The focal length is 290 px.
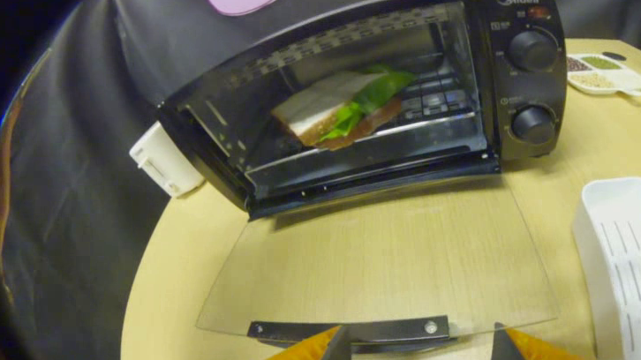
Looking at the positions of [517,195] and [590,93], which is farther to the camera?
[590,93]

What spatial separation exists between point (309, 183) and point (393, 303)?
0.521 ft

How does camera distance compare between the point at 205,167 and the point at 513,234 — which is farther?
the point at 205,167

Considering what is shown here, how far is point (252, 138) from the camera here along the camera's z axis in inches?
13.35

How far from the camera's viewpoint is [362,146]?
0.27 m

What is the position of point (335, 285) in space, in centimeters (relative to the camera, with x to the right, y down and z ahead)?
(0.9, 10.4, 23.8)

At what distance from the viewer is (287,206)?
306 millimetres

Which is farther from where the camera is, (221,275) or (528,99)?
(221,275)

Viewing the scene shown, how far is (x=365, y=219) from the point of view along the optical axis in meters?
0.28

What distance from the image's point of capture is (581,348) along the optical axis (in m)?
0.10

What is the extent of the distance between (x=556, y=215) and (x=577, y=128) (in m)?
0.16

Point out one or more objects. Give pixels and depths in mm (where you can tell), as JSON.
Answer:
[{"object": "empty white tray", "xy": [640, 268], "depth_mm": 99}, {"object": "door handle", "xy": [358, 332]}, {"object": "sandwich", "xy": [340, 109], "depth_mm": 243}, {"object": "toaster oven", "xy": [380, 92], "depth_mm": 245}]

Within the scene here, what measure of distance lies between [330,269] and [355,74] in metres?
0.22

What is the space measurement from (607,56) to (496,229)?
22.43 inches

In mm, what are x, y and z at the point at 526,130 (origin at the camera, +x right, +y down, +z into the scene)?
(155, -52, 182)

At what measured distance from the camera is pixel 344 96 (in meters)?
0.25

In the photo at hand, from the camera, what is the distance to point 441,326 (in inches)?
4.98

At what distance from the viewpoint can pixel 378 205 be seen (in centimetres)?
28.3
